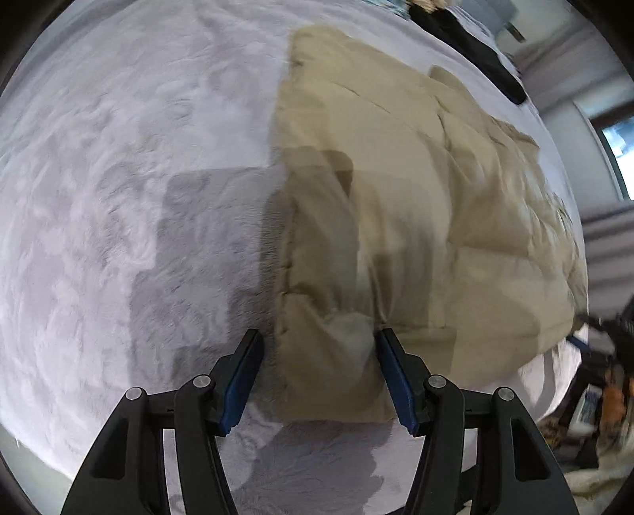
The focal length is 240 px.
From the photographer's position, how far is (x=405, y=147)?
13.1 cm

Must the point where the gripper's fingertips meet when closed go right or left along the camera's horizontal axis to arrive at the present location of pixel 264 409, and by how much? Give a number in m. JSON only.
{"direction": "left", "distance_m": 0.030}

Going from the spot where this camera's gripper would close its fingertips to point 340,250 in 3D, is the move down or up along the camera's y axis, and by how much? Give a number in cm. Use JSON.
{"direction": "up", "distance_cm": 4.3}

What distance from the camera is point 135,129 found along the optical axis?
12.5cm

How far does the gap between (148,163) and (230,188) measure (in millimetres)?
66

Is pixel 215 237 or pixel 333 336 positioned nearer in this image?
pixel 333 336

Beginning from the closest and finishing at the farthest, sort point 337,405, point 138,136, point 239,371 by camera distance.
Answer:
1. point 239,371
2. point 337,405
3. point 138,136

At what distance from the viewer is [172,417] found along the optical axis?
60mm

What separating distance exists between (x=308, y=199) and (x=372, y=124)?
2.77 inches

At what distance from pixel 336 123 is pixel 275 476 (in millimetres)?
211

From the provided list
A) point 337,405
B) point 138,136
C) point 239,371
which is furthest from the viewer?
point 138,136

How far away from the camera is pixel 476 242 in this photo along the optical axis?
0.505ft

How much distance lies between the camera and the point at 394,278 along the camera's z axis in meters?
0.122

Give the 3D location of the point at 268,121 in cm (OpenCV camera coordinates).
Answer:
(-4.0, -11.7, 16.4)

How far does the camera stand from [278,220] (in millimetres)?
149

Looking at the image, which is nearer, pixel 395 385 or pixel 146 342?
pixel 395 385

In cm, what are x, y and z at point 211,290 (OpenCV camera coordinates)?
(-6.0, 1.1, 12.6)

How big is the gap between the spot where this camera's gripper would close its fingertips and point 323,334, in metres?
0.034

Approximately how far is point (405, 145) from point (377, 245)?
0.071 metres

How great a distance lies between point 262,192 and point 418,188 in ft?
0.319

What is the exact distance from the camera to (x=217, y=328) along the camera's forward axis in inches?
4.80

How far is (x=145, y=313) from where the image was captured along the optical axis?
10.8cm

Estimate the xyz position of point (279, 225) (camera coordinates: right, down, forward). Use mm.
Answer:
(-25, -28, 148)

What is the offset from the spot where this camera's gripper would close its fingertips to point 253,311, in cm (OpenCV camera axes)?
(-3.7, -1.2, 0.1)

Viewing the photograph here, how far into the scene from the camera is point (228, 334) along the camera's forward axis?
12.3cm

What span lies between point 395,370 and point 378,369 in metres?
0.025

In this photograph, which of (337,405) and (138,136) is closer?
(337,405)
